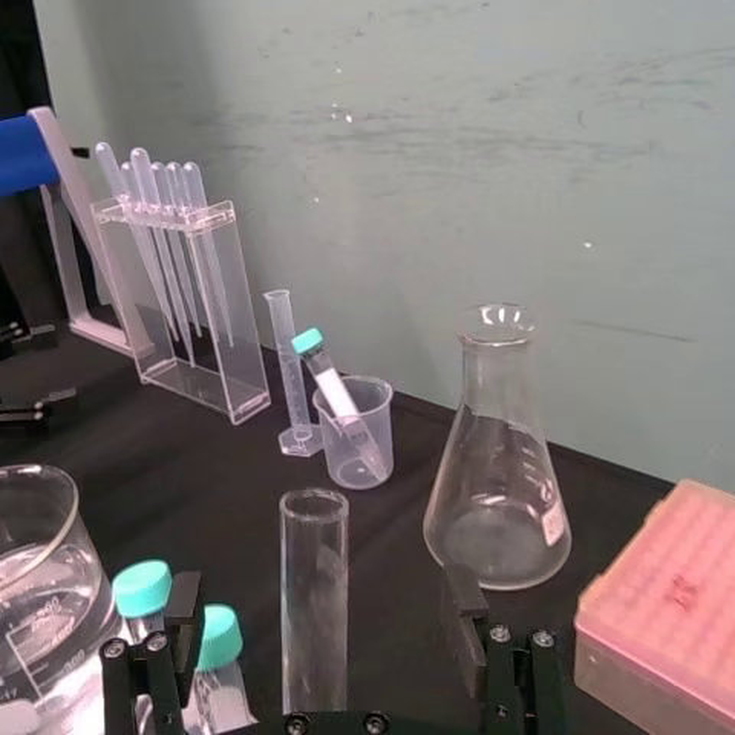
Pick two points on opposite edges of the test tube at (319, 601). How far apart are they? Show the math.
Real span ≈ 1.7 cm
Opposite edges: (282, 601), (346, 601)
Apparent span = 346 - 282 = 64 px
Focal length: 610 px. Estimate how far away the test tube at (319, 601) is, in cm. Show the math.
Distance = focal length × real span / apparent span = 610 × 1.7 / 64 = 16.2 cm
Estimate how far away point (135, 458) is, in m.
0.521
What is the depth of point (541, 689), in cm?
13.8
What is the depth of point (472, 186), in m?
0.694
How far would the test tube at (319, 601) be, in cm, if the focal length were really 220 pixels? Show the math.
Distance = focal length × real span / apparent span = 220 × 1.7 / 64 = 5.8 cm
